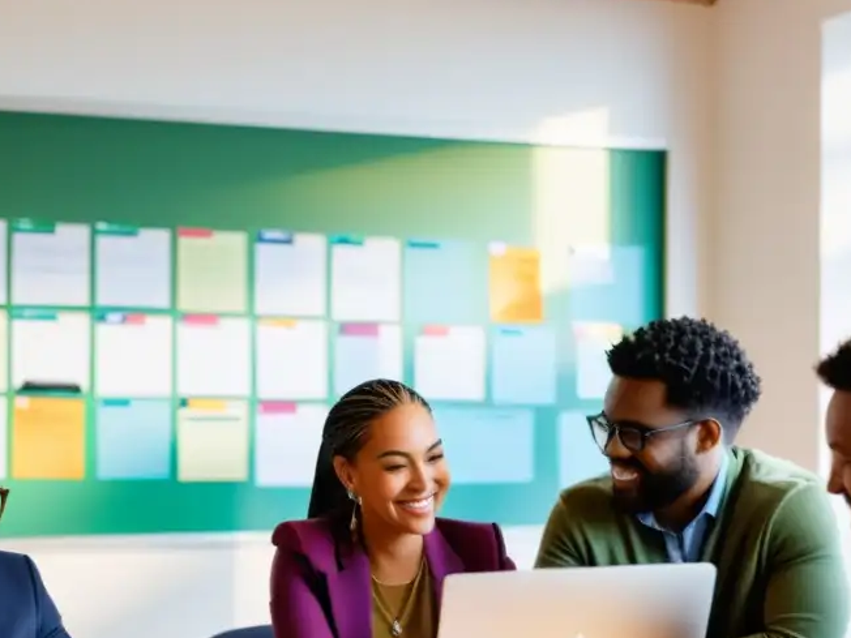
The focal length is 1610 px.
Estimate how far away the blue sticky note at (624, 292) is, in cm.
468.4
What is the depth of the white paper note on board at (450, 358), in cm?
448.8
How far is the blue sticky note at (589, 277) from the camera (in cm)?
463.7
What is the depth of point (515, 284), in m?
4.551
